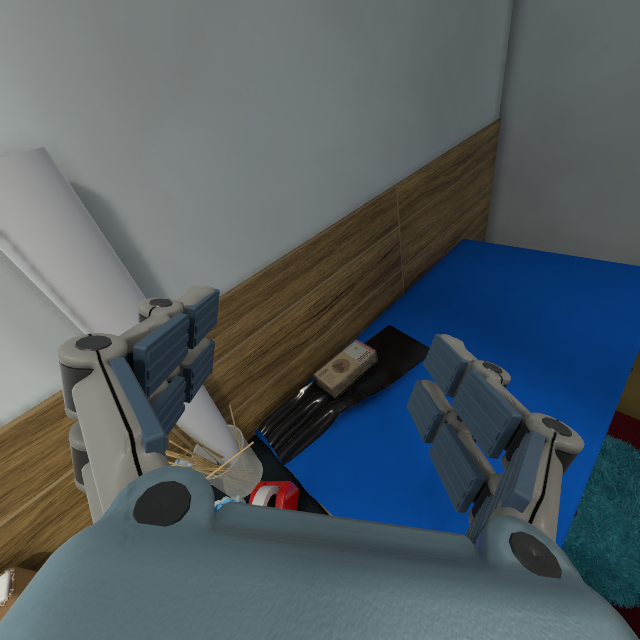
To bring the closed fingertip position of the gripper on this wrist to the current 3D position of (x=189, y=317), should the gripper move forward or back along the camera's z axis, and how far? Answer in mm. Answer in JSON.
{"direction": "back", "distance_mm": 32}

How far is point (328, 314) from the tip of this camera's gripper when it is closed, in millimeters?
561

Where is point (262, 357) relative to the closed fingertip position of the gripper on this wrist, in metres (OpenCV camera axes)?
(-0.122, 0.060, 0.464)

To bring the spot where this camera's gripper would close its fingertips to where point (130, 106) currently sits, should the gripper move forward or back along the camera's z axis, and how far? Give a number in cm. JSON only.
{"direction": "forward", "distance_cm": 19.8}

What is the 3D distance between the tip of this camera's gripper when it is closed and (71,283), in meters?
0.289

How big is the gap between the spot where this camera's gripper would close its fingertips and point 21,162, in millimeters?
303

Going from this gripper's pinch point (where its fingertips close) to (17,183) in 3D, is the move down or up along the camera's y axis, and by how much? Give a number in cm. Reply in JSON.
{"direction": "up", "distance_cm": 13.2}

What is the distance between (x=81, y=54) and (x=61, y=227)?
199 millimetres

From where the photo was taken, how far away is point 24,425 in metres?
0.375

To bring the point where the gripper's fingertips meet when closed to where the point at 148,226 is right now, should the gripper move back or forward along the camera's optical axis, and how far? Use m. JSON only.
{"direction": "forward", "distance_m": 0.252}

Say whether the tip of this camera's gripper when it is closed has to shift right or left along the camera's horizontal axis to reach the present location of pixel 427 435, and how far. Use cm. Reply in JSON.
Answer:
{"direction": "right", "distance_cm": 5.1}

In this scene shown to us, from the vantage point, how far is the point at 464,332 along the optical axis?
72.6cm

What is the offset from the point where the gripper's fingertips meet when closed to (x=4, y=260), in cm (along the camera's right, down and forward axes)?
(-34.8, -8.5, 17.2)

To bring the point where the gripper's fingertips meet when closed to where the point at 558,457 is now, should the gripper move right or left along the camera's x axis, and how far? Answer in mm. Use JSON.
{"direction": "right", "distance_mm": 69}

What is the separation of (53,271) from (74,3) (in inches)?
10.72

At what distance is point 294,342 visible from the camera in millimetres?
661

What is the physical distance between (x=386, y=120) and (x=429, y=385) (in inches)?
26.52

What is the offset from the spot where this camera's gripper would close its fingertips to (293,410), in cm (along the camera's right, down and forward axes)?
(-6.2, 19.0, 52.5)

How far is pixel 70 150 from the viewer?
0.324m

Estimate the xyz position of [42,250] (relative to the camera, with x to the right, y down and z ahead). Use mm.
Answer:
(-254, -64, 265)
